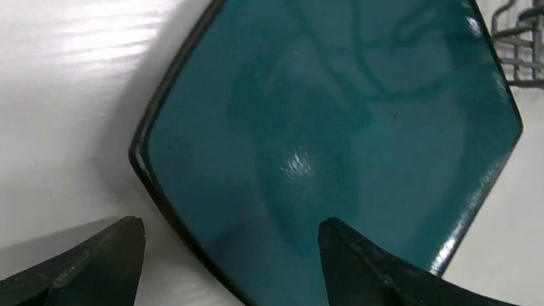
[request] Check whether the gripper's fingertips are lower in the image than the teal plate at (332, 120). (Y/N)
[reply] Y
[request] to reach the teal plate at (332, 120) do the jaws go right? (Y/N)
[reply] Y
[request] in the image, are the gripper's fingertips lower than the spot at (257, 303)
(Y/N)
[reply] N
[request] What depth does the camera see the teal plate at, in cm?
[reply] 16.9
